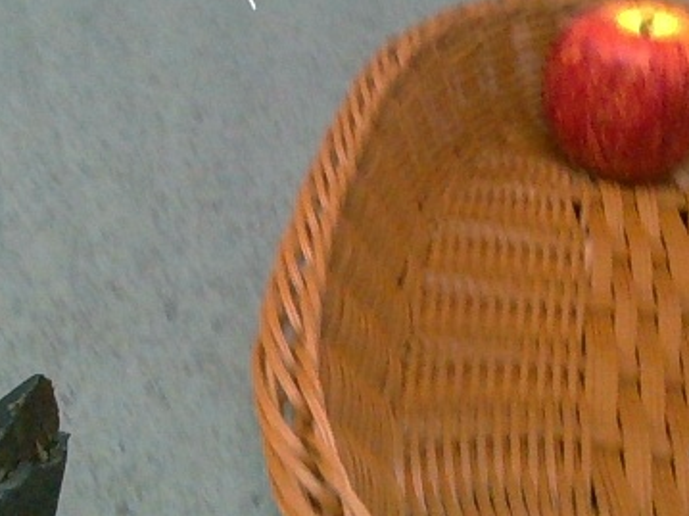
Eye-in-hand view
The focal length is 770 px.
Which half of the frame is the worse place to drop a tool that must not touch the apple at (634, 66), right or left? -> right
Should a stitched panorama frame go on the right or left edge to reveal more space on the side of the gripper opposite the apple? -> left
